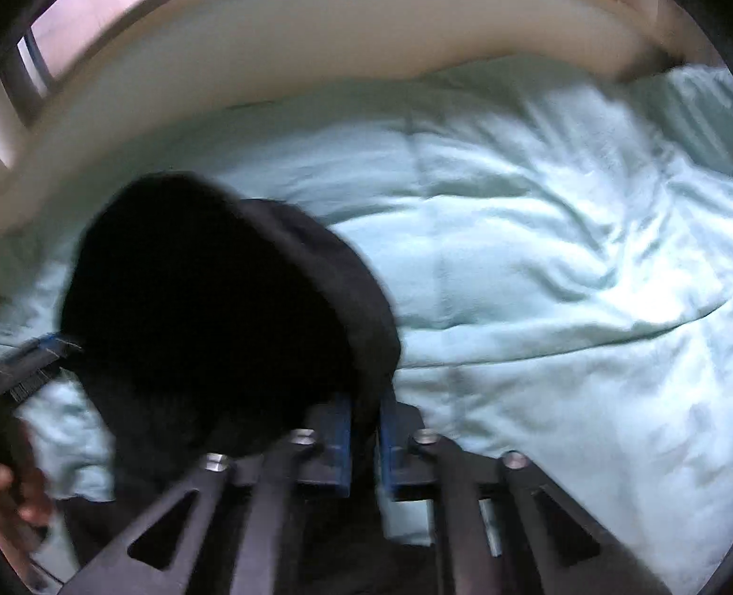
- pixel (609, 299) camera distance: 6.6 in.
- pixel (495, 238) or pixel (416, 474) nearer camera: Pixel (416, 474).
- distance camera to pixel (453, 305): 7.4 in.
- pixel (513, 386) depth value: 6.4 in.
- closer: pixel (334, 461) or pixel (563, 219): Pixel (334, 461).
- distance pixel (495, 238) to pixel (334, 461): 7.3 in.
